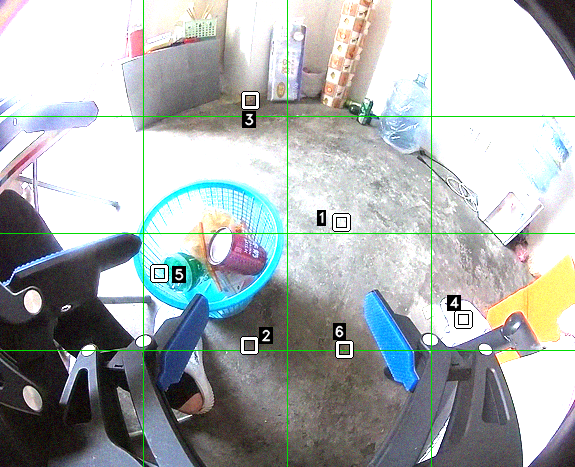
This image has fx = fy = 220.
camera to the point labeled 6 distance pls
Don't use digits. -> Forty-three centimetres.
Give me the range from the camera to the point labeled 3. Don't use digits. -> One hundred nine centimetres.
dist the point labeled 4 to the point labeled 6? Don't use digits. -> Thirty-five centimetres.
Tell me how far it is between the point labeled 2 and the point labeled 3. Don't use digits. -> One hundred twenty-two centimetres.
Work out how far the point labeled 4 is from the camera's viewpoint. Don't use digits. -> Forty-one centimetres.
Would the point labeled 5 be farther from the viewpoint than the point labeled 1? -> No.
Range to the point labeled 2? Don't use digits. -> Forty-two centimetres.
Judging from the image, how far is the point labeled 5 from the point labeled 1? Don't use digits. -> Fifty centimetres.
